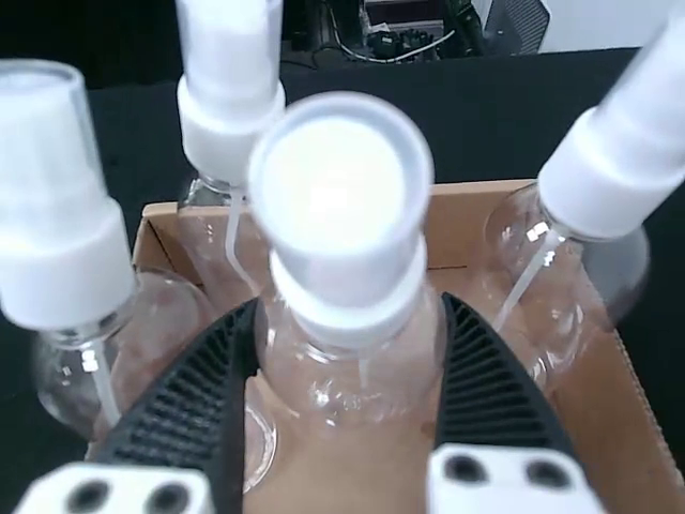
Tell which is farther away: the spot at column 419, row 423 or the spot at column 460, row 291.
spot at column 460, row 291
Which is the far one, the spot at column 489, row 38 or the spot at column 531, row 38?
spot at column 489, row 38
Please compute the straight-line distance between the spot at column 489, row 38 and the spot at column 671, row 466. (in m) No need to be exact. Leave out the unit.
1.43
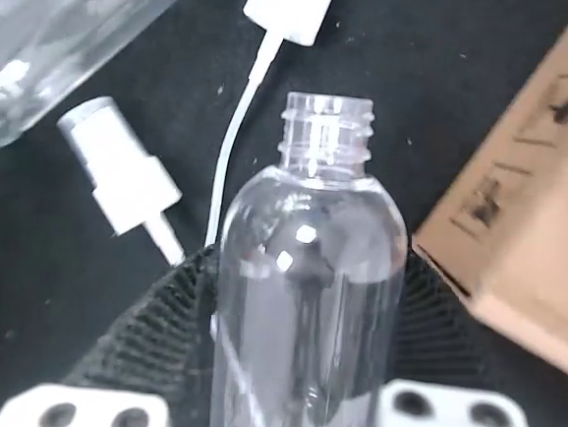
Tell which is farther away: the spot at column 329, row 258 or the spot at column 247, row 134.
spot at column 247, row 134
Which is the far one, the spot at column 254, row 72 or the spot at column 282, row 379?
spot at column 254, row 72
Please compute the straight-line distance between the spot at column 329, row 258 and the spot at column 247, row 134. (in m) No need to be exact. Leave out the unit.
0.07
